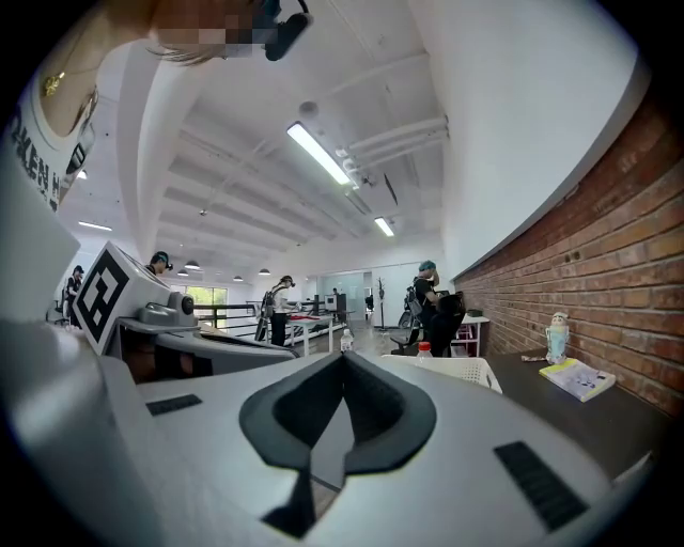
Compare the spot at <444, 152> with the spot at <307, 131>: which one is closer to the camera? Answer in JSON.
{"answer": "spot at <307, 131>"}
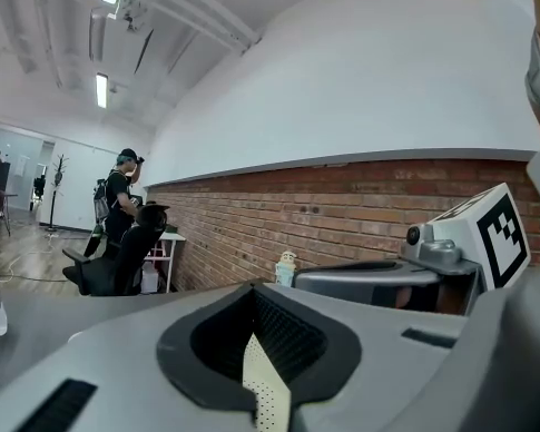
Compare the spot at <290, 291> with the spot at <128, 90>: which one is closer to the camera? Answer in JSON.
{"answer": "spot at <290, 291>"}
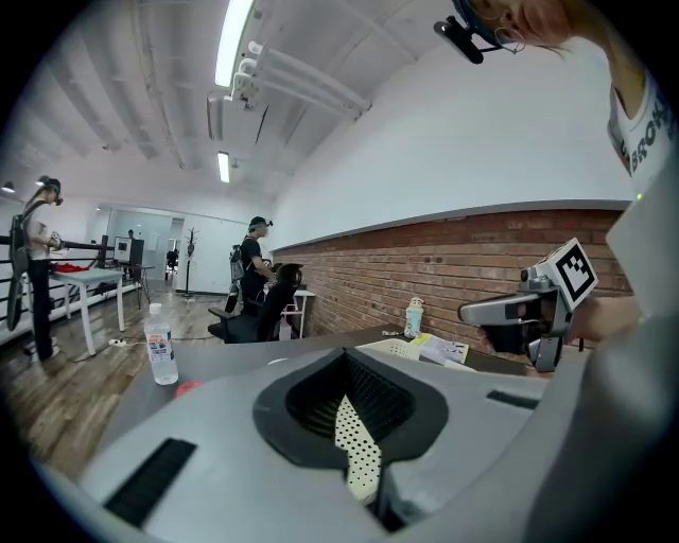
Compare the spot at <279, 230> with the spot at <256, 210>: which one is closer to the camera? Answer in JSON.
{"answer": "spot at <279, 230>"}
